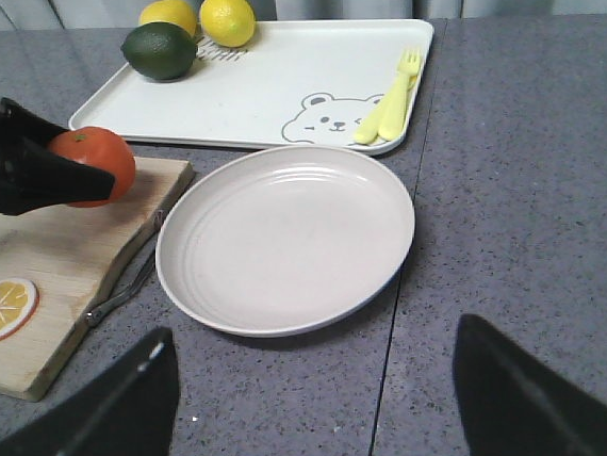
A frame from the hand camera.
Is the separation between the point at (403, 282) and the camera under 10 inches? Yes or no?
No
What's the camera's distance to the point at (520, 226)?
15.5 inches
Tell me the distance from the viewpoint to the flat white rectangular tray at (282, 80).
23.8 inches
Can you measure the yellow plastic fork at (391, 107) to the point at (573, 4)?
12.3 inches
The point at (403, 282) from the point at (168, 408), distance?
11.3 inches
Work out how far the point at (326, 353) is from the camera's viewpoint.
13.5 inches
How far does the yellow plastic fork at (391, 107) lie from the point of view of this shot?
20.2 inches
